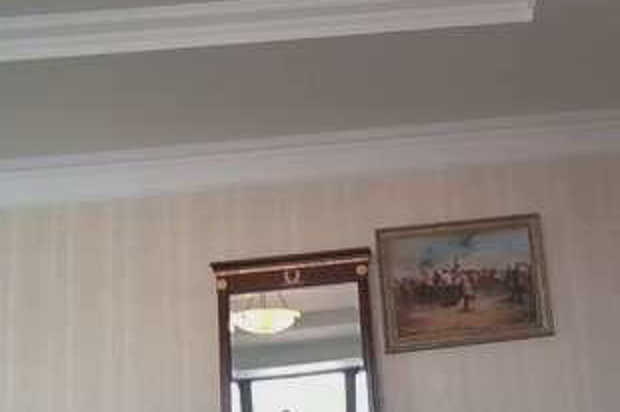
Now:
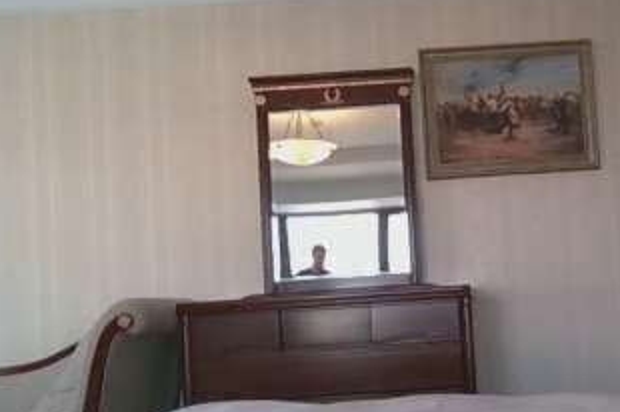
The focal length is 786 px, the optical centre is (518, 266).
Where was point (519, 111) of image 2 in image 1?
[472, 283]
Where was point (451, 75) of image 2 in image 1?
[406, 251]
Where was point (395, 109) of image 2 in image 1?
[353, 286]
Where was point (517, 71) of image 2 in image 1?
[469, 245]
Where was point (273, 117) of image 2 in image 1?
[234, 298]
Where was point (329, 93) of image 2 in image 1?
[288, 274]
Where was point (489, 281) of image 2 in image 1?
out of view
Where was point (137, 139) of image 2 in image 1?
[98, 326]
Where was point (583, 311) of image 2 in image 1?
out of view
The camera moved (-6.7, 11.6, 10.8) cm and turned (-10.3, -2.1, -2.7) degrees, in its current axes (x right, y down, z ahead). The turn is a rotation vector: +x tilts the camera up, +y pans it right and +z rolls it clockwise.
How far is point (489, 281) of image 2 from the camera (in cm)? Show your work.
Match in image 1: out of view, so can't triangulate
Depth ≈ 359.8 cm
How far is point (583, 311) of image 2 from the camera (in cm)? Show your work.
Match in image 1: out of view, so can't triangulate
Depth ≈ 360.5 cm
